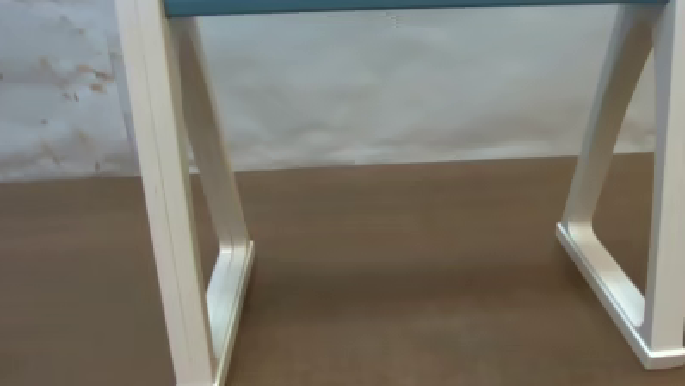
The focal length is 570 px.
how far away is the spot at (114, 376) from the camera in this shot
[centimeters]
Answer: The spot at (114, 376) sits about 36.7cm away.
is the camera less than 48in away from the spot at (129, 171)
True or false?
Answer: True
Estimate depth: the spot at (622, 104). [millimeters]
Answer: 374mm, roughly.
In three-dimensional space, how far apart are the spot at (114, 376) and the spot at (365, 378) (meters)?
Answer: Looks like 0.159m.
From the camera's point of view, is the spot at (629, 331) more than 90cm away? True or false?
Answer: False
